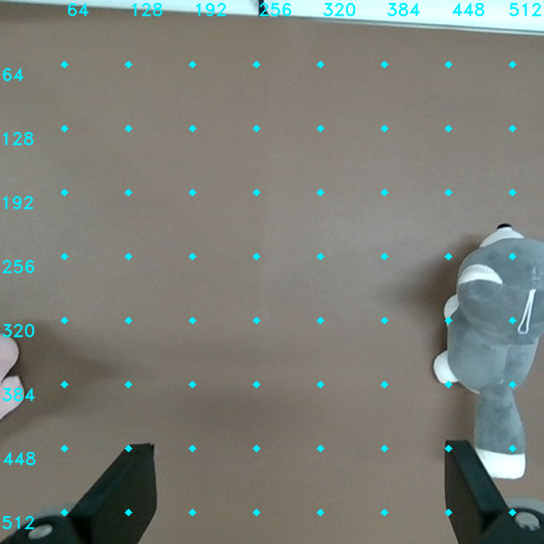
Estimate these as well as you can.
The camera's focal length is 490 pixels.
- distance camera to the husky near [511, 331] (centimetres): 50.4
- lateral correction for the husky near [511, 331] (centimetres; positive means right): 19.7
